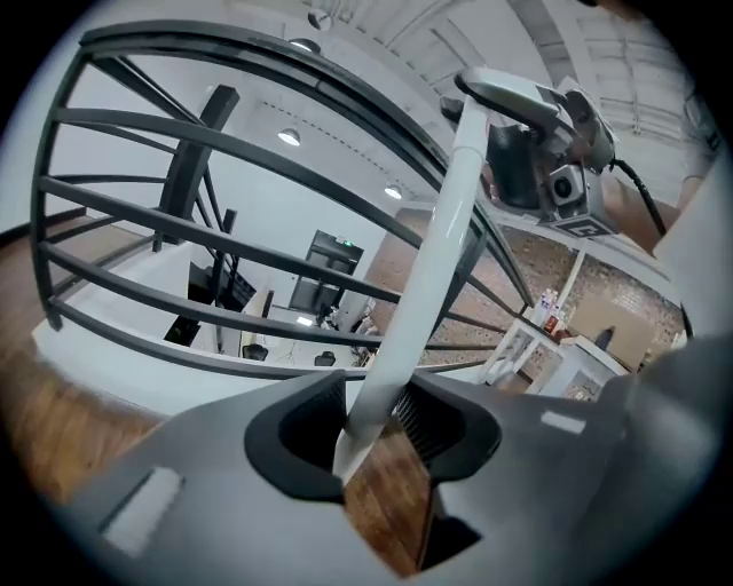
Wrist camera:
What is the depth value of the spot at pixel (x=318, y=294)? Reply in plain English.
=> The spot at pixel (x=318, y=294) is at a depth of 667.0 centimeters.
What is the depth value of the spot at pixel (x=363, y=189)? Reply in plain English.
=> The spot at pixel (x=363, y=189) is at a depth of 531.4 centimeters.
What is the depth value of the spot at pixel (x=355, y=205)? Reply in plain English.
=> The spot at pixel (x=355, y=205) is at a depth of 35.2 centimeters.
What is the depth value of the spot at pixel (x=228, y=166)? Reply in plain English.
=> The spot at pixel (x=228, y=166) is at a depth of 333.6 centimeters.
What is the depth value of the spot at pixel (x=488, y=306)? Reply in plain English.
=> The spot at pixel (x=488, y=306) is at a depth of 316.4 centimeters.
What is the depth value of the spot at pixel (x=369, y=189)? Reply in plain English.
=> The spot at pixel (x=369, y=189) is at a depth of 539.6 centimeters.
